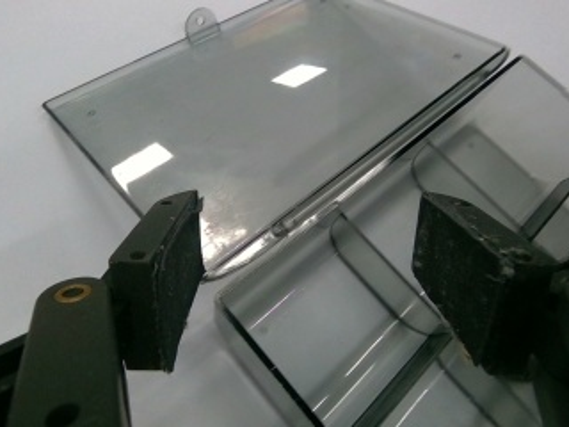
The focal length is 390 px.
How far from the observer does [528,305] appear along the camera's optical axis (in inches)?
2.75

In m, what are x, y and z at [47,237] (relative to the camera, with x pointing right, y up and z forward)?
(-0.096, -0.010, 0.152)

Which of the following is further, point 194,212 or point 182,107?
point 182,107

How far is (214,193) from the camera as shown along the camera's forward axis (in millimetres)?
173

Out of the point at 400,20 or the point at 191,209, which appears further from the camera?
the point at 400,20

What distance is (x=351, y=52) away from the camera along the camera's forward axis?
9.06 inches

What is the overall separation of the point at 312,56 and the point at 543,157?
5.31 inches

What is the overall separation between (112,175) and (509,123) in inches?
7.97

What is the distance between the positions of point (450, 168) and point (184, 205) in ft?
0.522

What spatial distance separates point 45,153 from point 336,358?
0.152 m

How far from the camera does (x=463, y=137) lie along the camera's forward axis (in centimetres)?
21.7

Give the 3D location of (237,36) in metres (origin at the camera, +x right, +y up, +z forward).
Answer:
(-0.027, 0.100, 0.218)

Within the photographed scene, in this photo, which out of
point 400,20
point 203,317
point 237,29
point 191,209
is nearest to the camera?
point 191,209

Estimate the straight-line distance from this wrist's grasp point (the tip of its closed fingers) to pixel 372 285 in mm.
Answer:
70

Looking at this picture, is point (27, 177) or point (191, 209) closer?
point (191, 209)

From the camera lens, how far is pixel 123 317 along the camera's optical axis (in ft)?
0.226

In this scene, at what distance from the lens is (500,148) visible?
8.55 inches

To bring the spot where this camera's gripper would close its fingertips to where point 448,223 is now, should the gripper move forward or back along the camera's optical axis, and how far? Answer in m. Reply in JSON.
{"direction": "back", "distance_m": 0.025}

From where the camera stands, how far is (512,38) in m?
0.267

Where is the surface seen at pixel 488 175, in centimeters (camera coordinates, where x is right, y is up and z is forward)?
(10.8, 2.0, 20.8)

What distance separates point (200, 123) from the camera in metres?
0.188

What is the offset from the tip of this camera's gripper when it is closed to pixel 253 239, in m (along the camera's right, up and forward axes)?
(-0.016, -0.006, 0.009)

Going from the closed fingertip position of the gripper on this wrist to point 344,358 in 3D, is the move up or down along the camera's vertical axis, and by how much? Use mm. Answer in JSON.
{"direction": "down", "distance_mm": 55}

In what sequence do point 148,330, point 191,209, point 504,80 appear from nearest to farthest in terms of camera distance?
point 148,330 → point 191,209 → point 504,80

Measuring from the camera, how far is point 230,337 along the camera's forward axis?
146 millimetres

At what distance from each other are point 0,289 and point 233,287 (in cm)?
8.8

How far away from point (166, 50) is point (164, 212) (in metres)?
0.148
